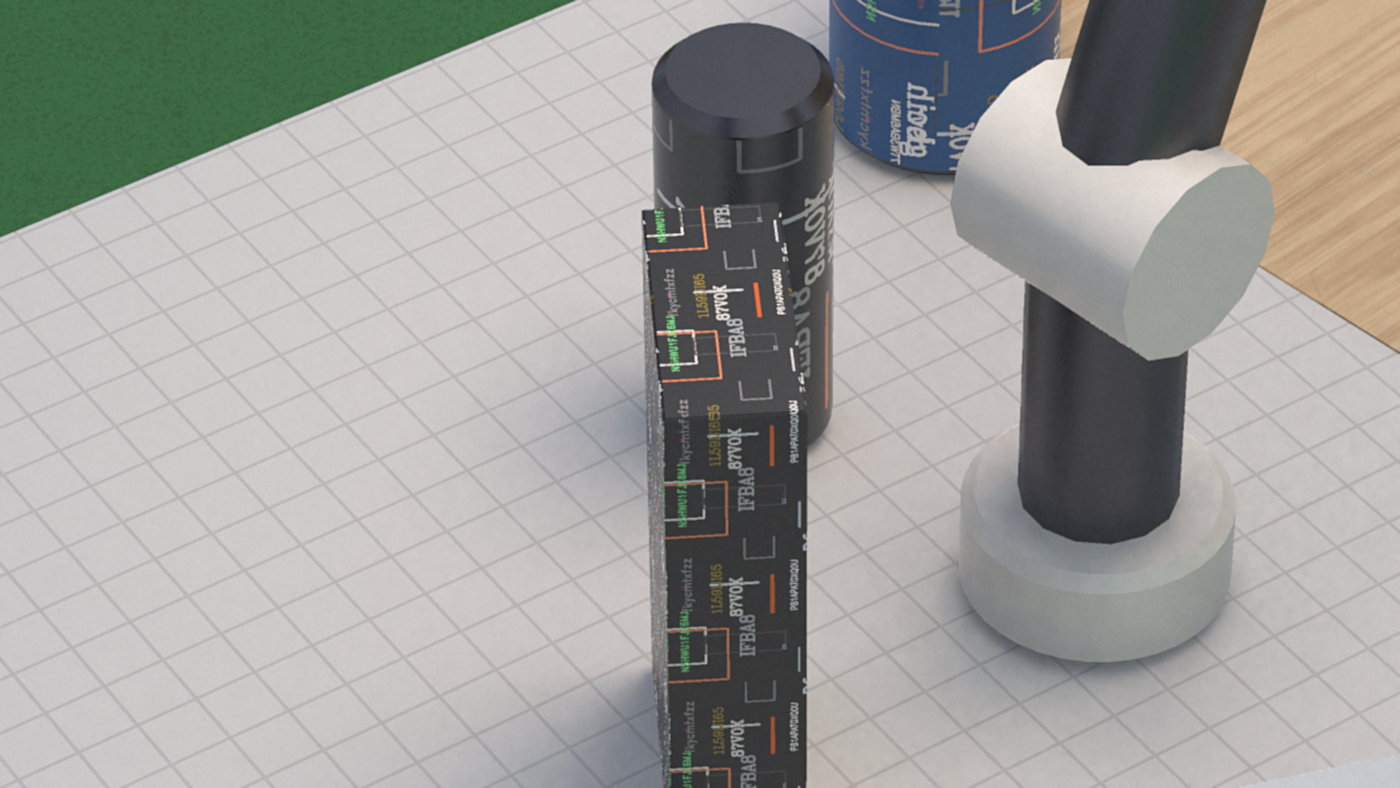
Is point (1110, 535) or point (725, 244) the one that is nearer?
point (725, 244)

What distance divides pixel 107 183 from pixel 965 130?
119.1 cm

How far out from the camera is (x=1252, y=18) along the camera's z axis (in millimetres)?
1523

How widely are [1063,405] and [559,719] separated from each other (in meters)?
0.172

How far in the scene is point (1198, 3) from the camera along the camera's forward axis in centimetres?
151.0

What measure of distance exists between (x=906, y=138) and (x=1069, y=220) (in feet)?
0.833

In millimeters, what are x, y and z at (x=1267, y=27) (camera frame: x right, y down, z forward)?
(187, -121, 1853)

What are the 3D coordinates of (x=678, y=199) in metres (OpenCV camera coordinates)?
(-0.006, -0.057, 1.631)

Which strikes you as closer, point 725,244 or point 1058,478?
point 725,244

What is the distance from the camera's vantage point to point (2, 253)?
5.821 feet

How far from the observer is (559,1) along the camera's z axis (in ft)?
9.898

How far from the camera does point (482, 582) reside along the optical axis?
1658 millimetres

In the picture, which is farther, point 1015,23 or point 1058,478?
point 1015,23

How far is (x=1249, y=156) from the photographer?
1802 mm

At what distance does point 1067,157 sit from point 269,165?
0.358 meters

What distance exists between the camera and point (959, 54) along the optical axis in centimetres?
175.9

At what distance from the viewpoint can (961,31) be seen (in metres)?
1.753

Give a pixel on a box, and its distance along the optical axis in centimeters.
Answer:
(725, 498), 147.1 centimeters
